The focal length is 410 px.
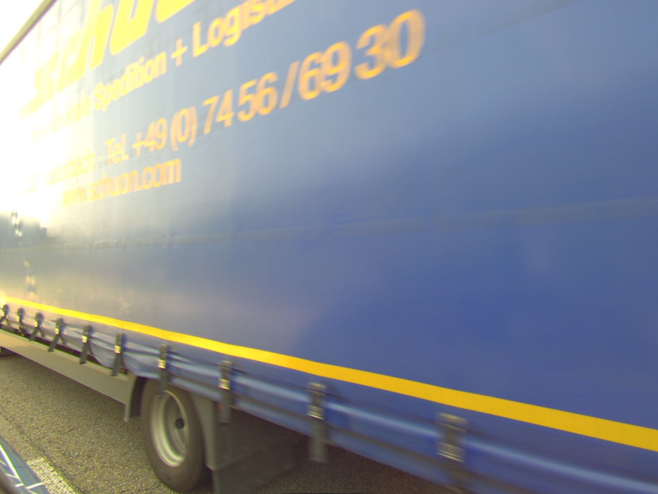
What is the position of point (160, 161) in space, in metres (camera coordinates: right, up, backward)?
(-1.03, 0.50, -2.49)

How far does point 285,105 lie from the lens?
1.58 meters

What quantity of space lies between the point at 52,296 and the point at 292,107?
3147 mm

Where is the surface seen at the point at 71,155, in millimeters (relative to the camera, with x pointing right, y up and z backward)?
(-2136, 732, -3372)

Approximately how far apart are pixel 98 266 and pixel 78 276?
39cm

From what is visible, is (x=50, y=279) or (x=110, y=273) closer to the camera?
(x=110, y=273)

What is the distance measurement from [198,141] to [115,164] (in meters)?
1.13

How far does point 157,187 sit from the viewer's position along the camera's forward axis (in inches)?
99.4

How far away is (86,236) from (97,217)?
193 mm

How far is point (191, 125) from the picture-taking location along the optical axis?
2.14 meters

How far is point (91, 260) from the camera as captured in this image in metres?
3.04

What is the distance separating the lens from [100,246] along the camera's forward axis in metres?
2.95

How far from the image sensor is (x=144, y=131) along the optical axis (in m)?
2.61

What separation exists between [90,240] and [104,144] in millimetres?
690

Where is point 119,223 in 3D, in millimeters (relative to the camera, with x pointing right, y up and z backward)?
(-1452, 154, -2808)

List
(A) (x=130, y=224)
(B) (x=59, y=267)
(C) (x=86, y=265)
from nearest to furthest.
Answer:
(A) (x=130, y=224)
(C) (x=86, y=265)
(B) (x=59, y=267)

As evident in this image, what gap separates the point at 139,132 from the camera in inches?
104

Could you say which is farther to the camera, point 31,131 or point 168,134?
point 31,131

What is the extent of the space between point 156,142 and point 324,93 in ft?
4.92

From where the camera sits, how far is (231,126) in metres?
2.10

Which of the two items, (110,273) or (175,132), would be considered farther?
(110,273)

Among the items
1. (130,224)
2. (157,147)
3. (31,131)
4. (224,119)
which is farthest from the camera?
(31,131)

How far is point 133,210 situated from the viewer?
268 centimetres
